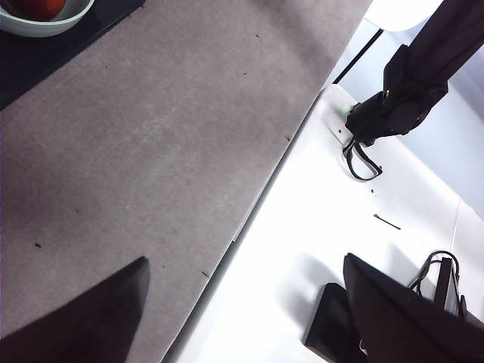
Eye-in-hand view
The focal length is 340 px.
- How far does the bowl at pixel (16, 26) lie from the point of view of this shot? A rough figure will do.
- 30 cm
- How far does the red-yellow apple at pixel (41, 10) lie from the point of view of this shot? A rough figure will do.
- 32 cm
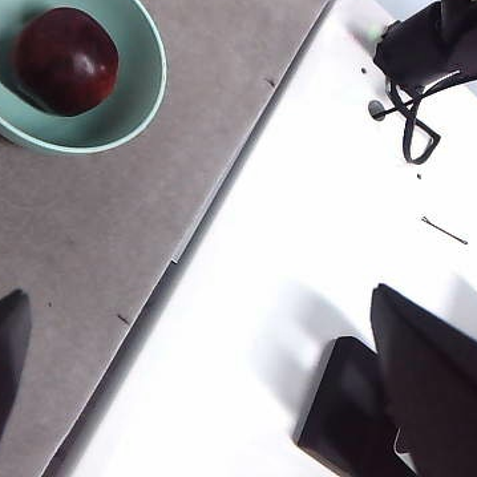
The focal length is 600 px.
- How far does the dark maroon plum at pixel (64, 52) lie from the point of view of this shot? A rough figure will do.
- 34 cm
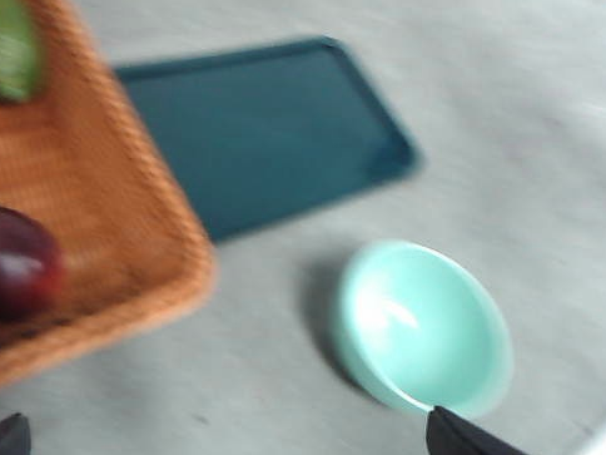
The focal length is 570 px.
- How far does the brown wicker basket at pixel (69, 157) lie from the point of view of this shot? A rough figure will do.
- 39 cm
